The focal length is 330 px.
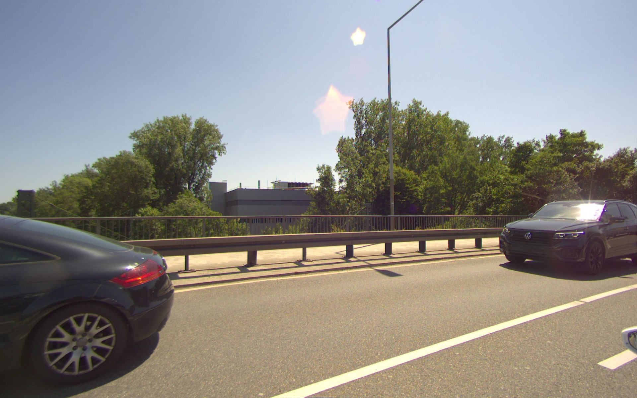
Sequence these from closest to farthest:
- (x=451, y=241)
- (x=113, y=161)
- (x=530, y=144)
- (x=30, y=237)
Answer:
(x=30, y=237)
(x=451, y=241)
(x=530, y=144)
(x=113, y=161)

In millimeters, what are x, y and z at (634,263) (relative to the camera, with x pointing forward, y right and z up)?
(8583, 8230, -1565)

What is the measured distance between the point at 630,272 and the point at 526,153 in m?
28.6

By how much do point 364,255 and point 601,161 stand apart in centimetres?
2677

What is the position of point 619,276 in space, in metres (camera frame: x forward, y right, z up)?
(6.92, 6.33, -1.54)

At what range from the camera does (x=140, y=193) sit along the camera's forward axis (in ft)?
236

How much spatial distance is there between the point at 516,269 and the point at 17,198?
45.3 feet

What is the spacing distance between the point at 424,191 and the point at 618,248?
4085 centimetres

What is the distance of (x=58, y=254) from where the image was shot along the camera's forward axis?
11.0ft

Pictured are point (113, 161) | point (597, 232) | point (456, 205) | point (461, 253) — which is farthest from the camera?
point (113, 161)

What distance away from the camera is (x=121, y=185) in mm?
76773

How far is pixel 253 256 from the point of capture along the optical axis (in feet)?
27.1

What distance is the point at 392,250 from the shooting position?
30.8 ft

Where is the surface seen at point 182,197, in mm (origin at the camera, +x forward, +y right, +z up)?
(53523, -22624, 593)

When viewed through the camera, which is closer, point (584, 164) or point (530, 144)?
point (584, 164)

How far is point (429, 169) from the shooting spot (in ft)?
147

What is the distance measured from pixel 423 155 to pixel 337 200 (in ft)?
92.3

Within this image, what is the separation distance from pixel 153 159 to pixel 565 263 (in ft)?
284

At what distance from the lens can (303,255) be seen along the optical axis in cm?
798

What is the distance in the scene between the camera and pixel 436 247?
33.3 ft

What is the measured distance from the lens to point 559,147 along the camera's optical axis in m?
30.5

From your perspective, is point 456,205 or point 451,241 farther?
point 456,205
